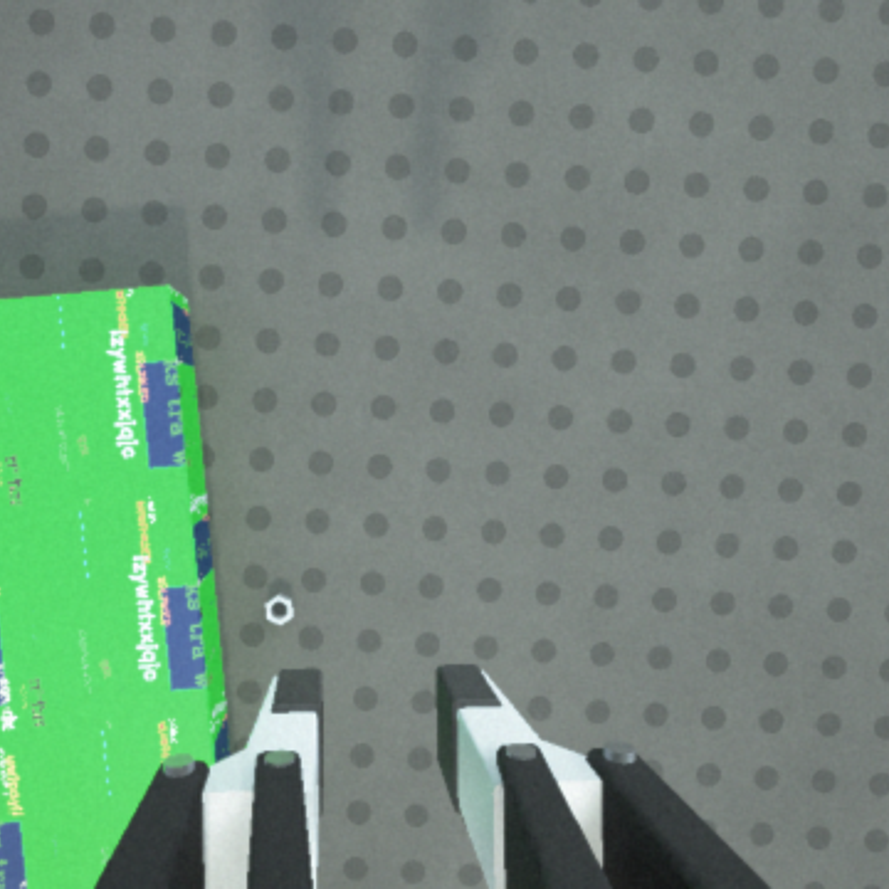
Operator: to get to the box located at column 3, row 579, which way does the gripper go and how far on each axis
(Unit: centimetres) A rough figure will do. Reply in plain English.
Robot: The move is 12 centimetres to the left, 1 centimetre up and 9 centimetres forward.
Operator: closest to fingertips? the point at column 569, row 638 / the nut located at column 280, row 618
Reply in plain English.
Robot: Pretty sure it's the nut located at column 280, row 618.
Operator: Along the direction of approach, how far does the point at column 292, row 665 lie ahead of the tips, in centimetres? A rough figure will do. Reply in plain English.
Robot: That'd be 11 centimetres.
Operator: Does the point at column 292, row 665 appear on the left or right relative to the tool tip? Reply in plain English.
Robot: Left for the point at column 292, row 665.
